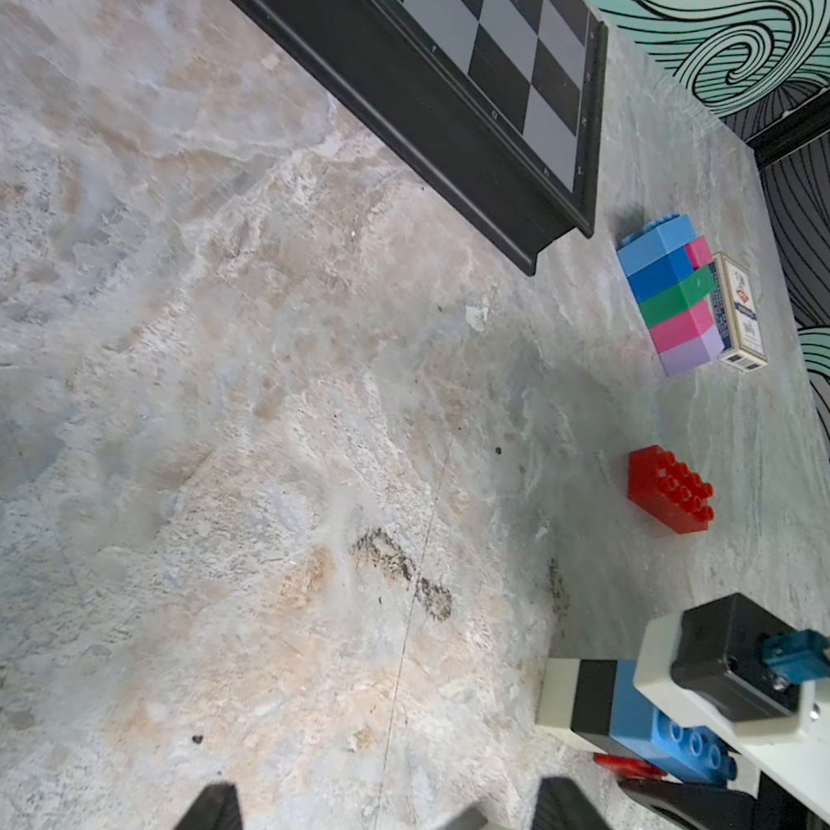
### Looking at this frame, should the TCP go left to align with the red brick at pixel (671, 488)? Write 1 for yes and 0 for no.
0

### What distance along the pointing axis separates the jaws from the red brick at pixel (671, 488) in cm?
24.7 centimeters

